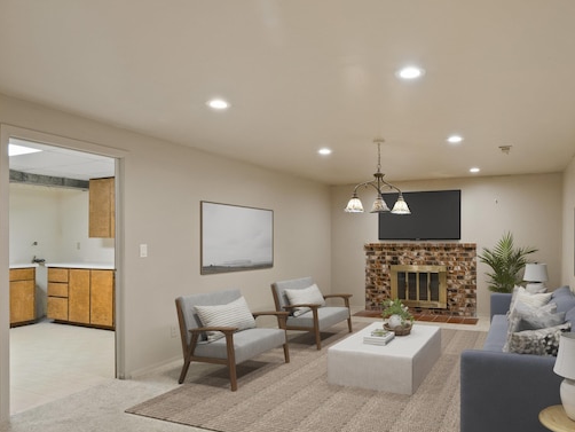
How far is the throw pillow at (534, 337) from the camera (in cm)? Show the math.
Endpoints: (506, 342), (570, 330)
Real size ~ 38.2 cm
Apparent size = sqrt((570 - 506)**2 + (342 - 330)**2) = 65 px
Focal length ~ 450 px
Distance = focal length * real size / apparent size = 450 * 38.2 / 65 = 264.5 cm
